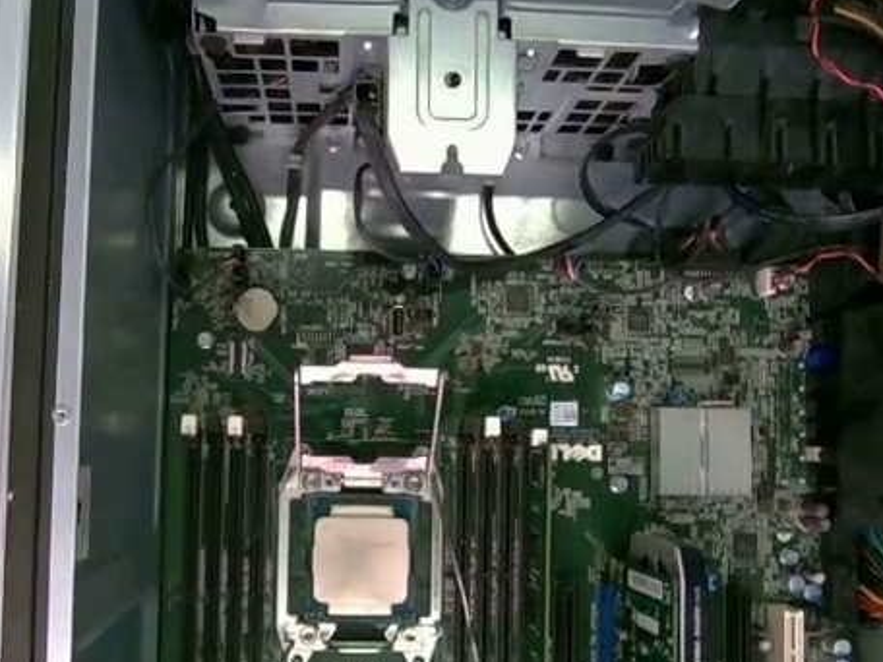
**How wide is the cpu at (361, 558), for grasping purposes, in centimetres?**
4.4 cm

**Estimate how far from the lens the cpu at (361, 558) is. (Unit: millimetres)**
348 mm

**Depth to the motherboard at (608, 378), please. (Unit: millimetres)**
364 mm

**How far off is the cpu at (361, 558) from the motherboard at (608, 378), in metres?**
0.144 m

